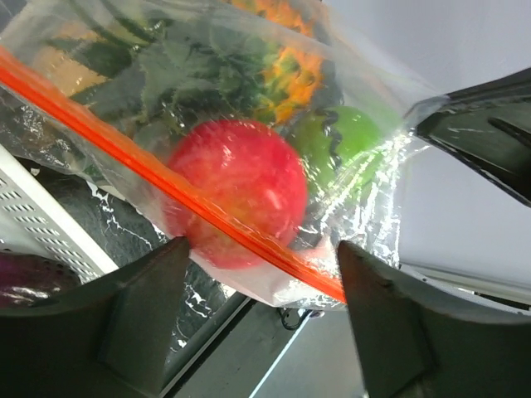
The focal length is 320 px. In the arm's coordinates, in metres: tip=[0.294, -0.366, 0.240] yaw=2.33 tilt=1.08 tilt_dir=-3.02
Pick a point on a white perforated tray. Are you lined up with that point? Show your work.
White perforated tray: pixel (37, 227)
Spot straight below the gripper: (83, 207)
Gap right in the image ~ -0.048 m
Gap up in the image ~ -0.008 m
Image right, in the arm's axes = (cos(yaw), sin(yaw)) = (cos(2.33), sin(2.33)) = (-0.688, 0.725)
Image up, in the arm's axes = (-sin(yaw), cos(yaw)) = (-0.725, -0.688)
Move = gap right * image right + gap up * image up = -0.048 * (-0.688, 0.725) + (-0.008) * (-0.725, -0.688) = (0.039, -0.029) m
Goal = tip + move = (0.294, -0.366) + (0.039, -0.029) = (0.333, -0.395) m
Length of the move = sqrt(0.039**2 + (-0.029)**2) = 0.049 m
Lined up (within 0.02 m)? 0.049 >= 0.02, so no
